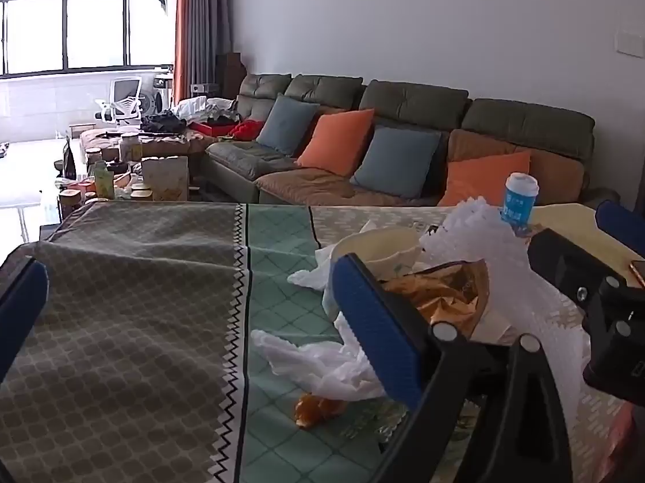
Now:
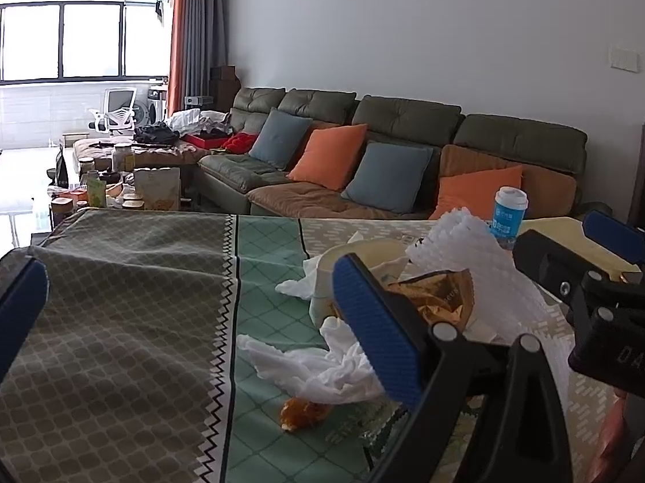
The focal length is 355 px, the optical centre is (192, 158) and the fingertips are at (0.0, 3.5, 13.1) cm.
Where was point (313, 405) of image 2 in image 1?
[327, 401]
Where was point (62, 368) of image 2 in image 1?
[72, 366]
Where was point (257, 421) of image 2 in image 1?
[272, 418]
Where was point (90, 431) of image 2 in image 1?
[102, 430]
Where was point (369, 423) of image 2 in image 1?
[384, 418]
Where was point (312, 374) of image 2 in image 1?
[328, 369]
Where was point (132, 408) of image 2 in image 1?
[144, 406]
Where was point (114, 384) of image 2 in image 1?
[126, 381]
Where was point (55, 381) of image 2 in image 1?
[65, 379]
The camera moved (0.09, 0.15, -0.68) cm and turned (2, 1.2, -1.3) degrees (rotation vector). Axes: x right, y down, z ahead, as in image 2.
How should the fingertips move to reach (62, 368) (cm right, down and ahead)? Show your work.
Same point in image 1: (72, 366)
Lens distortion: too large to triangulate
Estimated depth: about 19.2 cm
Right of the camera: about -8.5 cm
Down from the camera: about 13.9 cm
Offset = (right, down, depth) - fingertips = (-8.5, 13.9, 19.2) - (0.0, 3.5, 13.1) = (-8.5, 10.4, 6.1) cm
Would the fingertips close on that exact spot? no
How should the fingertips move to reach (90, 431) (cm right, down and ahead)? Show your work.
Same point in image 1: (102, 430)
Lens distortion: too large to triangulate
Estimated depth: about 15.4 cm
Right of the camera: about -5.9 cm
Down from the camera: about 15.9 cm
Offset = (right, down, depth) - fingertips = (-5.9, 15.9, 15.4) - (0.0, 3.5, 13.1) = (-5.9, 12.4, 2.3) cm
Would the fingertips close on that exact spot? no
